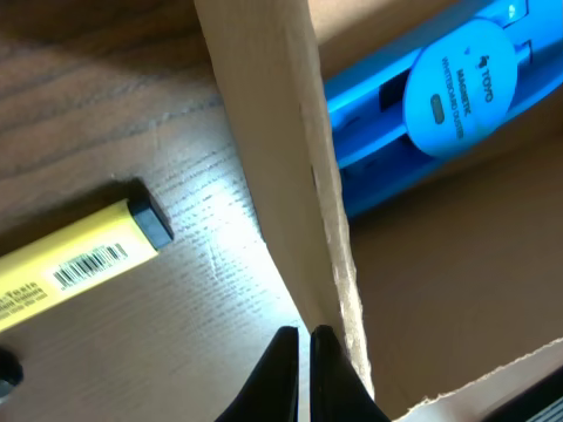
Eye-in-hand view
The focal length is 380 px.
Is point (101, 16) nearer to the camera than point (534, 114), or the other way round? point (101, 16)
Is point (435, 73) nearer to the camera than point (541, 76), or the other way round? point (435, 73)
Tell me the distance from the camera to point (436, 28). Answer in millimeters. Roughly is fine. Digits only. 143
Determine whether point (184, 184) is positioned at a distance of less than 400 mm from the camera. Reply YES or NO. YES
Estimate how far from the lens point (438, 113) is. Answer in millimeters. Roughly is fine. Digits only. 150
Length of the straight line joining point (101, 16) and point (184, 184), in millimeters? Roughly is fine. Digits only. 65
